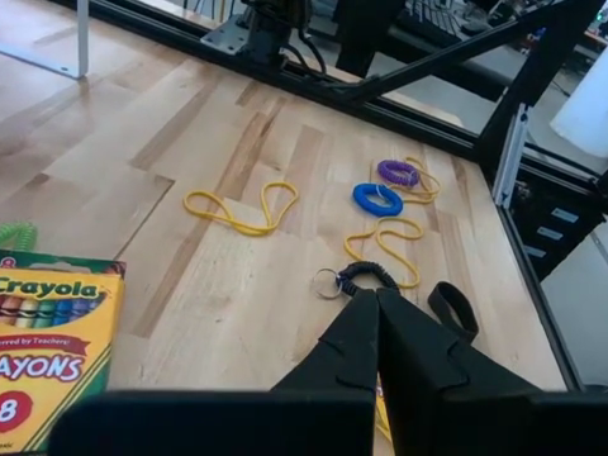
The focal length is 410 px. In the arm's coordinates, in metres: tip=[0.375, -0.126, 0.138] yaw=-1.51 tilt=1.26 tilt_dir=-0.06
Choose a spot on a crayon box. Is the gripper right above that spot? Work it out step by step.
Crayon box: pixel (22, 356)
Spot straight below the gripper: below the image
Offset right in the image ≈ -0.124 m
Offset up in the image ≈ 0.043 m
Image right, in the arm's axes = (cos(yaw), sin(yaw)) = (cos(-1.51), sin(-1.51)) = (0.061, -0.998)
Image up, in the arm's axes = (-sin(yaw), cos(yaw)) = (0.998, 0.061)
Move = offset right × image right + offset up × image up = -0.124 × (0.061, -0.998) + 0.043 × (0.998, 0.061) = (0.035, 0.126) m
New position = tip + move = (0.375, -0.126) + (0.035, 0.126) = (0.410, 0.000) m
Distance to move = √(0.035² + 0.126²) = 0.131 m
Lined up (within 0.02 m)? 0.131 ≥ 0.02, so no
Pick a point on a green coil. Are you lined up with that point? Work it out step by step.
Green coil: pixel (19, 229)
Spot straight below the gripper: below the image
Offset right in the image ≈ -0.174 m
Offset up in the image ≈ 0.130 m
Image right, in the arm's axes = (cos(yaw), sin(yaw)) = (cos(-1.51), sin(-1.51)) = (0.061, -0.998)
Image up, in the arm's axes = (-sin(yaw), cos(yaw)) = (0.998, 0.061)
Move = offset right × image right + offset up × image up = -0.174 × (0.061, -0.998) + 0.130 × (0.998, 0.061) = (0.119, 0.182) m
New position = tip + move = (0.375, -0.126) + (0.119, 0.182) = (0.494, 0.056) m
Distance to move = √(0.119² + 0.182²) = 0.217 m
Lined up (within 0.02 m)? 0.217 ≥ 0.02, so no
